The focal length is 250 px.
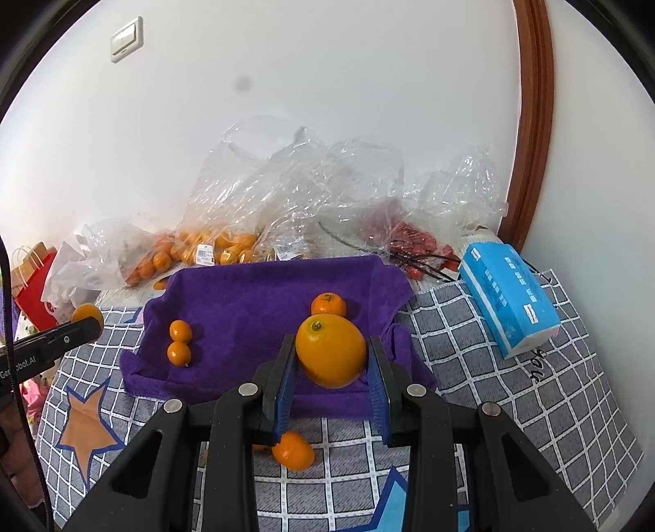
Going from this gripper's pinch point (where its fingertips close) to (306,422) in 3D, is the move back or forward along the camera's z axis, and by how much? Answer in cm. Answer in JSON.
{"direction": "forward", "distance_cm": 9.7}

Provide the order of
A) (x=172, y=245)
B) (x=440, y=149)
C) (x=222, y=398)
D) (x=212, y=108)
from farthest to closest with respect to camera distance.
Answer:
(x=172, y=245) > (x=440, y=149) > (x=212, y=108) > (x=222, y=398)

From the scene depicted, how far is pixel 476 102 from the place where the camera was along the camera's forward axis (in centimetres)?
32.9

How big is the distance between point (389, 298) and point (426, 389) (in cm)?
23.0

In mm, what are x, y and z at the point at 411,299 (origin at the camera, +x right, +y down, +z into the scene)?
(107, 29, 330)

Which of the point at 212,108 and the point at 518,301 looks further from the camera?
the point at 212,108

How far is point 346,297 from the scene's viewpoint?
1.142 ft

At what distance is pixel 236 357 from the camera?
0.932 feet

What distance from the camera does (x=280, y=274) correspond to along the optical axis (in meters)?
0.366

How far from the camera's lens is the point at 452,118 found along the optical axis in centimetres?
35.6

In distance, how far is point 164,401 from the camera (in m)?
0.231

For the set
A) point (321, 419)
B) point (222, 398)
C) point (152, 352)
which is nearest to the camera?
point (222, 398)

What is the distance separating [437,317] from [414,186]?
24.7cm

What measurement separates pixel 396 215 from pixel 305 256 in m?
0.171

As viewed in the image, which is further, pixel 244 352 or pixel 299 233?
pixel 299 233

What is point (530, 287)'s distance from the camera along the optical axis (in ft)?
0.810

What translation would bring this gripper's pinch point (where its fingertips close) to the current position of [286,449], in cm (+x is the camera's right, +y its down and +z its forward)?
(-4.0, 11.0, 4.9)

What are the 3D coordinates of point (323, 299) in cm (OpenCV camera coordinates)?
(-1.1, 2.5, 29.9)

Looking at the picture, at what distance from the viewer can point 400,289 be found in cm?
31.0

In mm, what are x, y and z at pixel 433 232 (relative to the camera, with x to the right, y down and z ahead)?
(174, -80, 405)

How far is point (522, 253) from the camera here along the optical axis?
47.5cm

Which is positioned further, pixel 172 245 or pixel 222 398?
pixel 172 245

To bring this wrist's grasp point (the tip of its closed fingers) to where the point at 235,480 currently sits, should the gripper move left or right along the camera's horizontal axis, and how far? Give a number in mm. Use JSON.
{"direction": "left", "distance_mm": 23}

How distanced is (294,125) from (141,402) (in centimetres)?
48.3

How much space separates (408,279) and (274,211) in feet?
0.761

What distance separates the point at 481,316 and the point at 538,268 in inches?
12.06

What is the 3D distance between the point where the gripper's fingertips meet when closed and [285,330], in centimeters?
19.3
